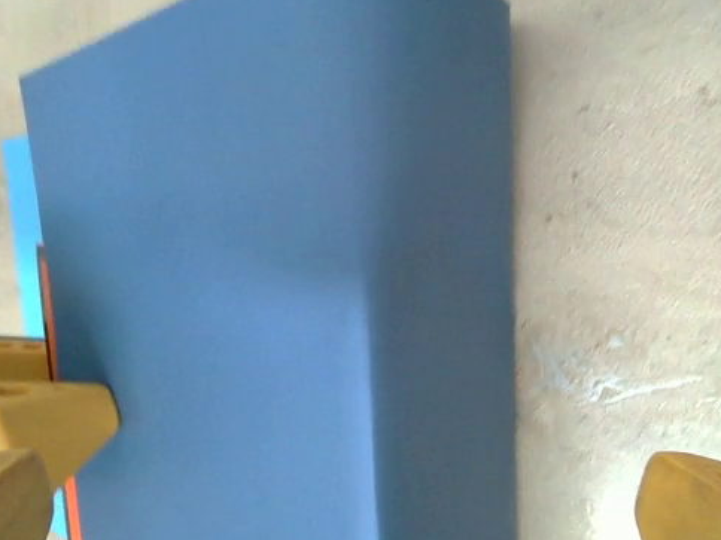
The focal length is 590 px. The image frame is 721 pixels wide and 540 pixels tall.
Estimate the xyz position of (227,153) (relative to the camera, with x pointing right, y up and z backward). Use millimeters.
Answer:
(-31, 27, -136)

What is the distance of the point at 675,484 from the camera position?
86mm

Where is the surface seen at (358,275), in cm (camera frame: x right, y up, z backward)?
(-0.1, -0.1, -12.0)

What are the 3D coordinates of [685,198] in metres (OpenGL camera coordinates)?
(0.077, 0.017, -0.141)

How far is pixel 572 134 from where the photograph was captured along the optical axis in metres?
0.155

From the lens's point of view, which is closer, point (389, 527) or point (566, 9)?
point (389, 527)

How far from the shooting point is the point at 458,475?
14.4cm

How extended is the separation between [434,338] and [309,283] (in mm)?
31

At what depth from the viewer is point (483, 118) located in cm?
13.9

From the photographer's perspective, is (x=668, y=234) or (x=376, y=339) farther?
(x=668, y=234)

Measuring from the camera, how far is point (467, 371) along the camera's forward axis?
14.4 cm

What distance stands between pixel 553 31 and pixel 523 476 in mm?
126

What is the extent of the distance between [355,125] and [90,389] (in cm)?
12.4

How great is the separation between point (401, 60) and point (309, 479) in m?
0.094

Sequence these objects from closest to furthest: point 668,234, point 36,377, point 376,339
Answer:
point 376,339
point 668,234
point 36,377

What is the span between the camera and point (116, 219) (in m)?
0.168

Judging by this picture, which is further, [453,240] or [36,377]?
[36,377]

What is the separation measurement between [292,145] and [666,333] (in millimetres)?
103

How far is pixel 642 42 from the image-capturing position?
0.142m

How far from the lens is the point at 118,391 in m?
0.182

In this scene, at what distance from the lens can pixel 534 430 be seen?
17.3 cm

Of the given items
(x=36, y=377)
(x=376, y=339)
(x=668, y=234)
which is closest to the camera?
(x=376, y=339)

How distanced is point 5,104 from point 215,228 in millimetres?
308
